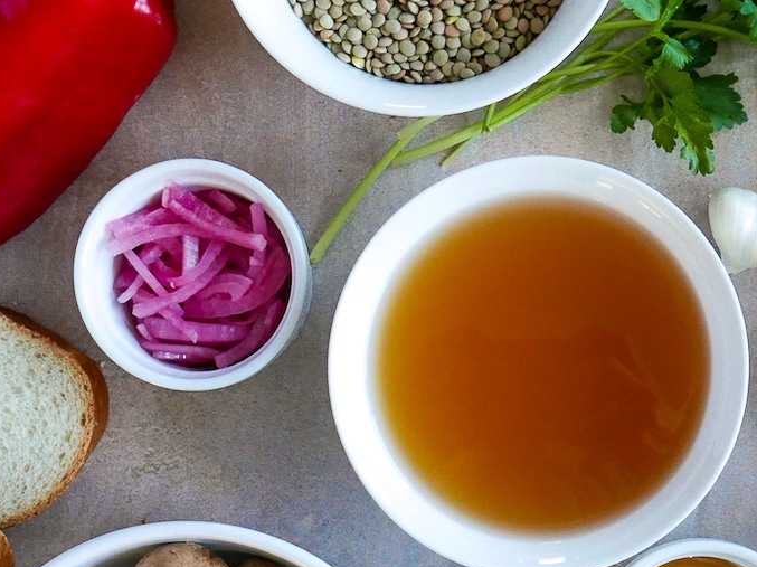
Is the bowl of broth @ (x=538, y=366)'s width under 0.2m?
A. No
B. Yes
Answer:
B. Yes
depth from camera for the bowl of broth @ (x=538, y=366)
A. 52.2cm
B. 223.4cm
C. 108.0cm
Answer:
A. 52.2cm
